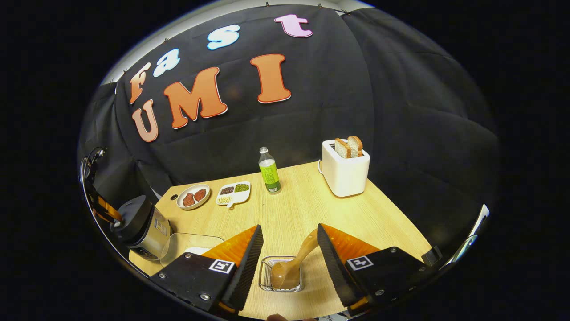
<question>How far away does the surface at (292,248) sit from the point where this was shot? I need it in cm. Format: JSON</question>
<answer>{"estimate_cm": 31.3}</answer>
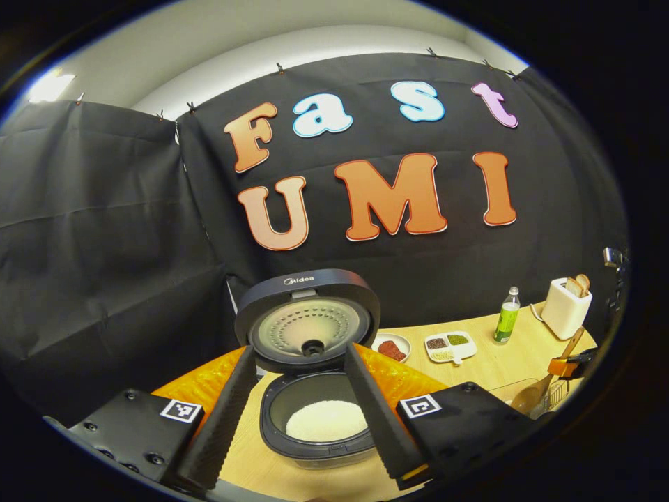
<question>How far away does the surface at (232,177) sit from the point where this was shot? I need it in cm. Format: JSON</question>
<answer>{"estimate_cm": 92.2}</answer>
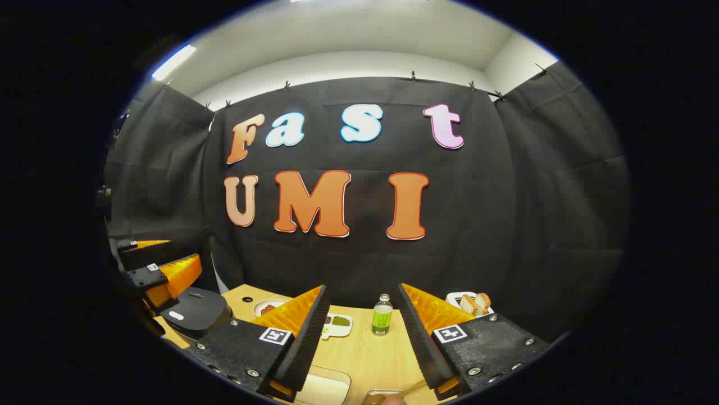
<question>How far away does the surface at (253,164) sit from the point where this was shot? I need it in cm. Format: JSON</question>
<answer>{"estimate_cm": 83.6}</answer>
